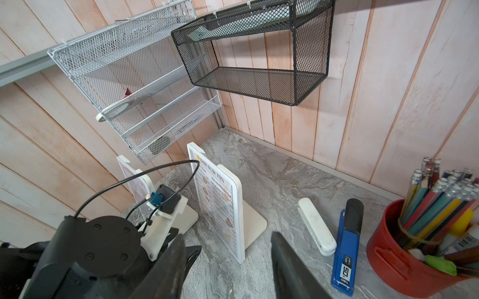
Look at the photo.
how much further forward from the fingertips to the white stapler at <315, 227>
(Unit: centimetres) Roughly 17.3 cm ahead of the tips.
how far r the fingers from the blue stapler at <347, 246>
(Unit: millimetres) About 312 mm.
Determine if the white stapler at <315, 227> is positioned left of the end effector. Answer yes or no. No
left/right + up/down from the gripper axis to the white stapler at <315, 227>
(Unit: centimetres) Shift 17.2 cm right and 19.8 cm down.
